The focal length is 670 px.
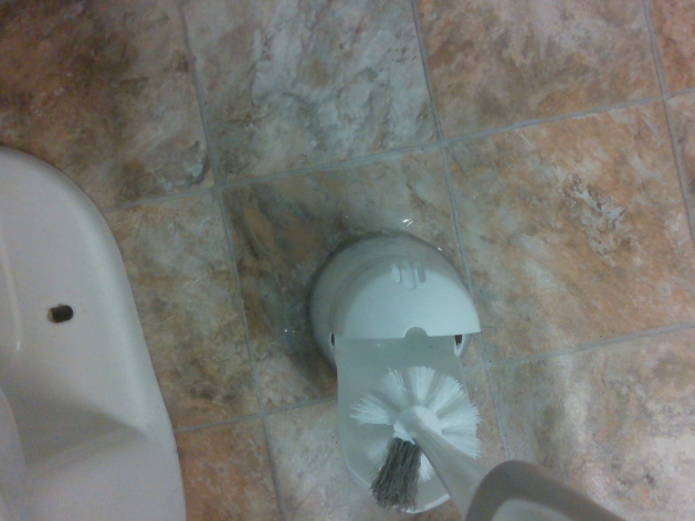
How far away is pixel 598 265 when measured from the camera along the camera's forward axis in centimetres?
56.2

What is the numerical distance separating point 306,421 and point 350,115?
10.20 inches

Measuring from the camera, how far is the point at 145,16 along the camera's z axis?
0.555 m

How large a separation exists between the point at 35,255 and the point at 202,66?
20.4cm

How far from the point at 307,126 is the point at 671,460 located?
1.356 feet

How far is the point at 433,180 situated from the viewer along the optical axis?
560mm

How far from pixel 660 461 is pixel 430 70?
0.380m

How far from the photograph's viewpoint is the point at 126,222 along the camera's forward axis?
1.837 feet

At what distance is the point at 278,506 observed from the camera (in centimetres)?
56.4

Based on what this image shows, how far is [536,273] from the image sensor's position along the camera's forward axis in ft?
1.843

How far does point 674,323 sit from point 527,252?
0.448 feet

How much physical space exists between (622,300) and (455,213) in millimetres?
157

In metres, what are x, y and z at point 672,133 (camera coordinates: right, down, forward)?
(0.271, -0.107, 0.562)

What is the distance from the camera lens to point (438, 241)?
0.561 m

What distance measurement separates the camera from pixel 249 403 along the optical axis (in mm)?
563

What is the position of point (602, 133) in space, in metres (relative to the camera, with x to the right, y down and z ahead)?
(0.213, -0.107, 0.561)

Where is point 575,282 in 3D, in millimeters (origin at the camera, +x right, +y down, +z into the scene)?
(190, 18, 562)

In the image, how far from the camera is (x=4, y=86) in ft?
1.825
